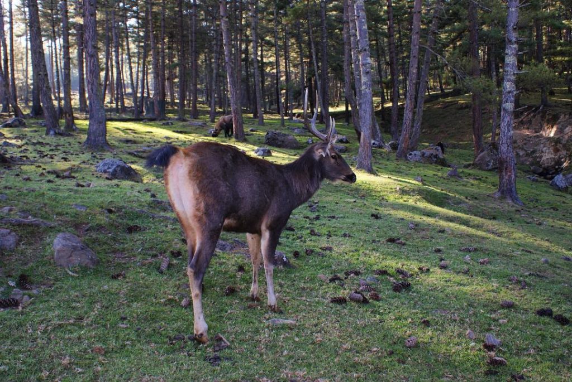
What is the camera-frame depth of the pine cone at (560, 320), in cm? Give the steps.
Opposite edges: (554, 314), (569, 324)
True span across the view ≈ 25.5 cm
Apparent span = √((569 − 554)² + (324 − 314)²) = 18 px
Focal length ≈ 440 px
Distance = focal length × true span / apparent span = 440 × 25.5 / 18 = 623.3 cm
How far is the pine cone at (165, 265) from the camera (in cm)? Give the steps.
Opposite edges: (168, 256), (161, 273)
True span across the view ≈ 27.8 cm
Apparent span = √((168 − 161)² + (273 − 256)²) = 18 px
Distance = focal length × true span / apparent span = 440 × 27.8 / 18 = 679.6 cm
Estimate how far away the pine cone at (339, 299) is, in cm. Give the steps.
Opposite edges: (329, 300), (347, 300)
True span across the view ≈ 26.5 cm
Apparent span = 347 − 329 = 18 px
Distance = focal length × true span / apparent span = 440 × 26.5 / 18 = 647.8 cm
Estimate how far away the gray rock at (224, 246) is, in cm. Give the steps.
Opposite edges: (216, 244), (234, 248)
True span across the view ≈ 32.8 cm
Apparent span = √((234 − 216)² + (248 − 244)²) = 18 px
Distance = focal length × true span / apparent span = 440 × 32.8 / 18 = 801.8 cm
